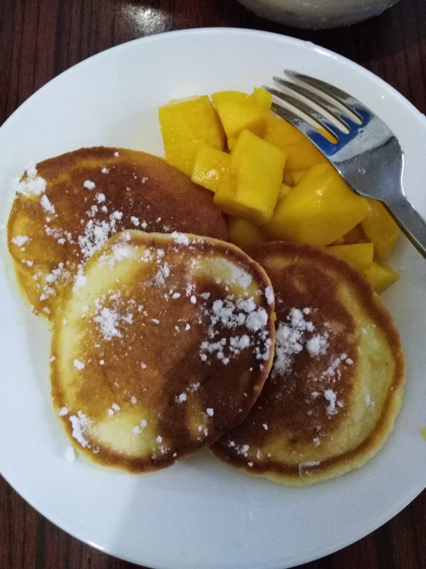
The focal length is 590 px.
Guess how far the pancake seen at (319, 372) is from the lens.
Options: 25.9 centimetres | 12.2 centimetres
25.9 centimetres

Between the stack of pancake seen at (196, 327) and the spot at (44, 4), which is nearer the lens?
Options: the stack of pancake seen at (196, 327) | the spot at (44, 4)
the stack of pancake seen at (196, 327)

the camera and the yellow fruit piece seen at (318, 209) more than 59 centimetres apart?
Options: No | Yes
No

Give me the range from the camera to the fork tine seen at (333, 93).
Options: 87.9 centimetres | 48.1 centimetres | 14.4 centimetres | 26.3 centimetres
26.3 centimetres

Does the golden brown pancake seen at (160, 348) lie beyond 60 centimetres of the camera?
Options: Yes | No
No

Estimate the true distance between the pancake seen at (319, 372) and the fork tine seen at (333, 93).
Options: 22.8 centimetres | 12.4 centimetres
12.4 centimetres

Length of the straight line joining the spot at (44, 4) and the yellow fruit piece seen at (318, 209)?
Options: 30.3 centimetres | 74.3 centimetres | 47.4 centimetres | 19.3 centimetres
19.3 centimetres

